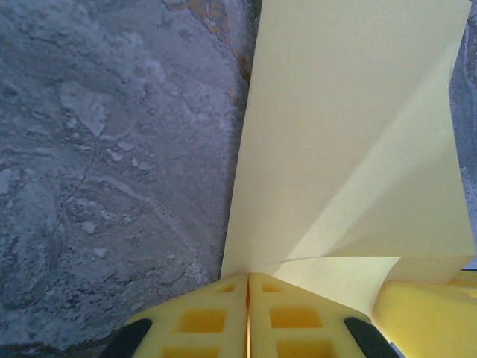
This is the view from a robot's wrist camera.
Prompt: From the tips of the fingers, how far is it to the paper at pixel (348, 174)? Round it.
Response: Around 2 inches to the paper at pixel (348, 174).

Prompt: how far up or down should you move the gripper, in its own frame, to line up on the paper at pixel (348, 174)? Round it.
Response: Move the gripper 1 inch up.

